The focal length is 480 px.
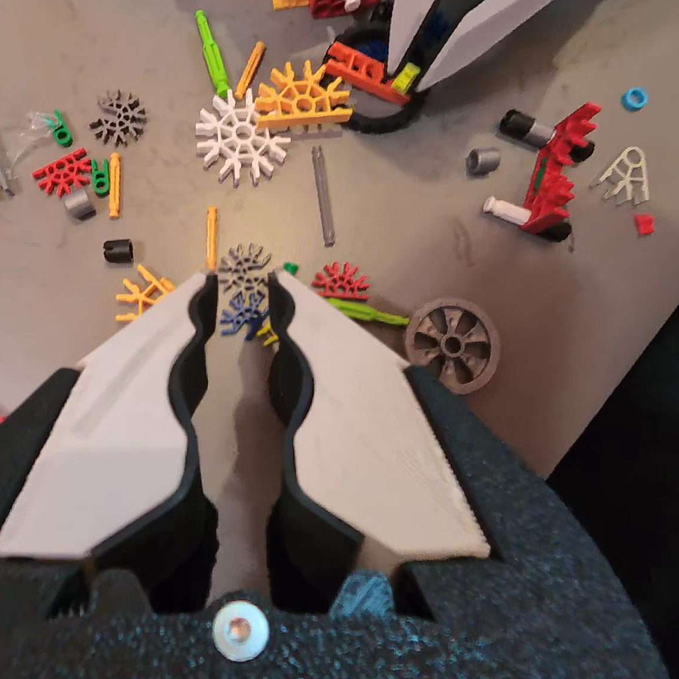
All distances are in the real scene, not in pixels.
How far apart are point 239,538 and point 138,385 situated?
0.112 meters

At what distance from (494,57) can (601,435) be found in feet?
0.545

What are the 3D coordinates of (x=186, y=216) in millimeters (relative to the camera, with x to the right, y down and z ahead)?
(-63, -49, 181)

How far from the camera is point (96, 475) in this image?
68mm

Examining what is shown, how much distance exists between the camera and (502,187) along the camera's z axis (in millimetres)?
217

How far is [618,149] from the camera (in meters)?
0.232

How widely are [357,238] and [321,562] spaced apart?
0.145m

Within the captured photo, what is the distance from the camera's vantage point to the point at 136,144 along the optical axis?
0.178 meters

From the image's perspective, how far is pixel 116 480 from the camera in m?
0.067

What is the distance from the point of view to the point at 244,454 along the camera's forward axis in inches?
7.03

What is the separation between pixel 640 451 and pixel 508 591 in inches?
6.62

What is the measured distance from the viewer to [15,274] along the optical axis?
6.34 inches

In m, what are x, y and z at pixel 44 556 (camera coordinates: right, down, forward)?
(-0.039, 0.028, 0.057)

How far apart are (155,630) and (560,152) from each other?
219mm

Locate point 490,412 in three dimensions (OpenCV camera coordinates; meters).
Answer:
(0.056, 0.029, 0.206)

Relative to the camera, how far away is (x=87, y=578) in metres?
0.057

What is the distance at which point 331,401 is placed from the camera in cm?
8.8
